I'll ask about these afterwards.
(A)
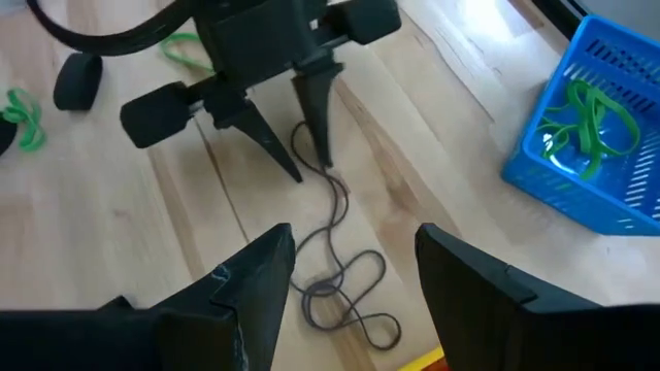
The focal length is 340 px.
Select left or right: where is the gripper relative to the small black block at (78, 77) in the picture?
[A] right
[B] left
A
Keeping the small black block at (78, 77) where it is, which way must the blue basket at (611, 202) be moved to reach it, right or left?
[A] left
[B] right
A
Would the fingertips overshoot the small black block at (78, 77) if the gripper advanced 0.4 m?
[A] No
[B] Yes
B
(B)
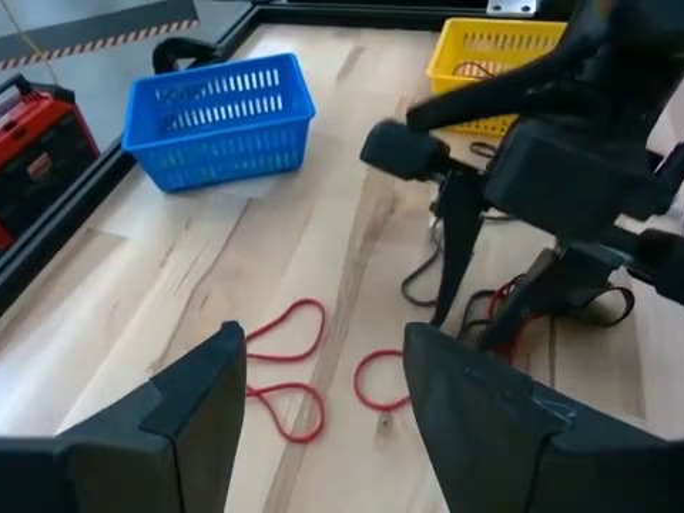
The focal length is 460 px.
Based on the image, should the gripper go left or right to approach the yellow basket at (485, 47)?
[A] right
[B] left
A
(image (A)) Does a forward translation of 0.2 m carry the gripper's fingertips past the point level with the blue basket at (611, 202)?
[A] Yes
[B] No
A
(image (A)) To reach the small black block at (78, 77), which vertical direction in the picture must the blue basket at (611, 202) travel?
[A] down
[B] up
B
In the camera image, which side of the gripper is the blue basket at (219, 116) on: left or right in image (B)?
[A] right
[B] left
B
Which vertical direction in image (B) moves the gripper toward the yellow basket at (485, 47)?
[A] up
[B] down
A
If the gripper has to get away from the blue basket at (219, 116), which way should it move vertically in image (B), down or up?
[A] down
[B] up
A
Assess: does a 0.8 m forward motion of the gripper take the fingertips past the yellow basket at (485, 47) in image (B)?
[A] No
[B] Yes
B
